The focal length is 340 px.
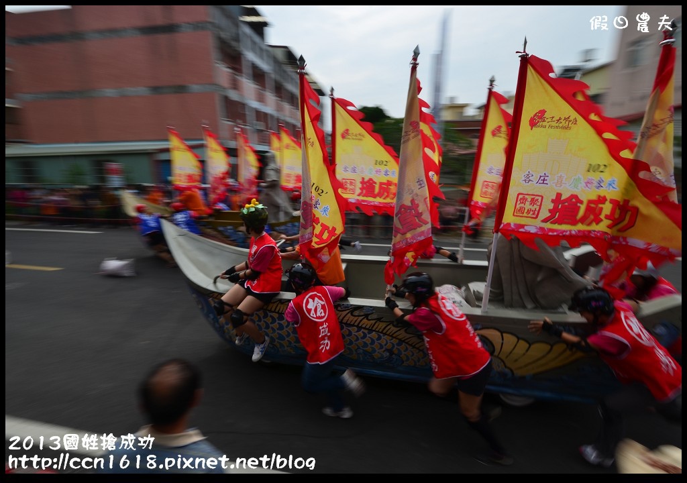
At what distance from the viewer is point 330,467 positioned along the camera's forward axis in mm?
2668

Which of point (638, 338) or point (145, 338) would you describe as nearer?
point (638, 338)

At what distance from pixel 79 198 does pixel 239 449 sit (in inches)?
550

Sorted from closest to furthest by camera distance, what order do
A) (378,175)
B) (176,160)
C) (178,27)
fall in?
1. (378,175)
2. (176,160)
3. (178,27)

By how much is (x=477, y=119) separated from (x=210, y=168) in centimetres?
2150

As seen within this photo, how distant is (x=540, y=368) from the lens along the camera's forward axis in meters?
2.84

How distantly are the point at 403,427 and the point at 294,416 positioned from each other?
0.99 meters

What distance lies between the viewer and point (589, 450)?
8.75 feet

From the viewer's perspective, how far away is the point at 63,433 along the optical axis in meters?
2.93

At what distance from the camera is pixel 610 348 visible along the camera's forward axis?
230cm

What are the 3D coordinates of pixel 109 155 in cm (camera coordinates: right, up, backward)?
(-1081, 394, -1580)

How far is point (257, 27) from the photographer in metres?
24.5

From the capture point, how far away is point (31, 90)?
19062mm

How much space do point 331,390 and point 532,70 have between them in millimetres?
3026

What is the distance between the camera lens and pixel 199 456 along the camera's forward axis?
1.60 m

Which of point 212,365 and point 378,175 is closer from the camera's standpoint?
point 212,365

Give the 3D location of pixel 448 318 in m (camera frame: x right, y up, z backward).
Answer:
(0.78, -0.57, -2.55)

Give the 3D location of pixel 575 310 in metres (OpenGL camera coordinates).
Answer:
(2.03, -0.60, -3.00)

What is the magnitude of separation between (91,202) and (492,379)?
1468 centimetres

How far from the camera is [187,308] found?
5547 mm

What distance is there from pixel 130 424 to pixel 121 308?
3.01 metres

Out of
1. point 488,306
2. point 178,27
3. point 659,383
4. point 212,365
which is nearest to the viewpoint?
point 659,383

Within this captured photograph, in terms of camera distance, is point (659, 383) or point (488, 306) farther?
point (488, 306)
